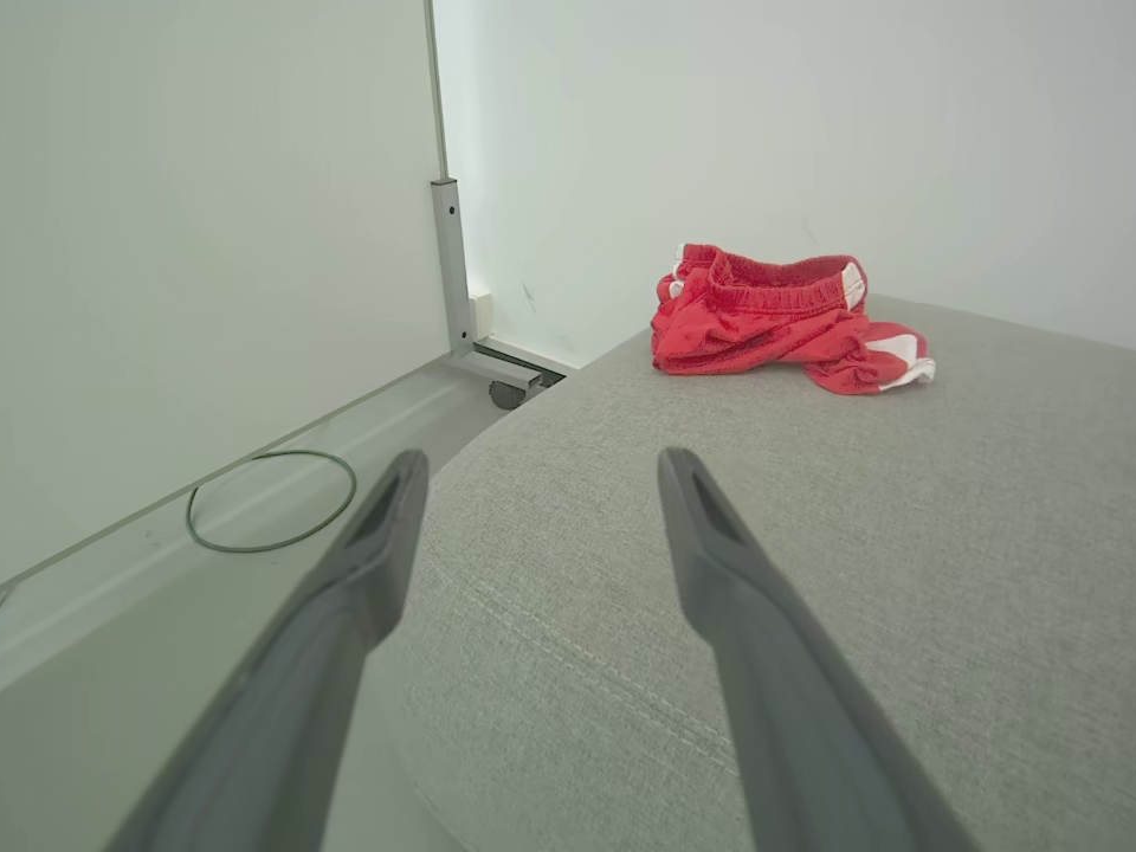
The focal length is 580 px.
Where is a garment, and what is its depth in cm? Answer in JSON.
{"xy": [779, 323], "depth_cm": 38.2}
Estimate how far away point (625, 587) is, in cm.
26.8
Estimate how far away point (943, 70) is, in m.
0.557
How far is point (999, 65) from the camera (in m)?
0.529
